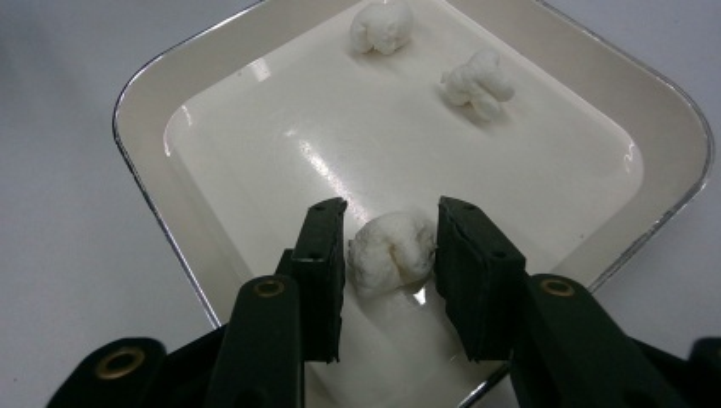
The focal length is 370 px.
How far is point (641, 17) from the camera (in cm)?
15.3
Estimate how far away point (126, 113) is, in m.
0.129
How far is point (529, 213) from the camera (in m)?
0.116
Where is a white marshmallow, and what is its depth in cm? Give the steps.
Position in the image: (381, 24)
Edges: (351, 27), (410, 27)
Size in pixels = 410 − 351 = 59 px
Physical size ≈ 2.3 cm
Depth = focal length × physical size / size in pixels = 370 × 2.3 / 59 = 14.4 cm
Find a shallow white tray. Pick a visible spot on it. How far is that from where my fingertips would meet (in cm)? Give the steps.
Where the fingertips would meet: pixel (389, 225), depth ≈ 11.2 cm
Shallow white tray: pixel (271, 123), depth ≈ 14.0 cm
Ahead = object depth − fingertip depth = 14.0 − 11.2 = 2.8 cm
Right of the fingertips ≈ -4.2 cm
Down from the fingertips ≈ -3.7 cm
Straight-line distance = √(ahead² + right² + down²) = √(2.8² + (-4.2)² + (-3.7)²) = 6.3 cm
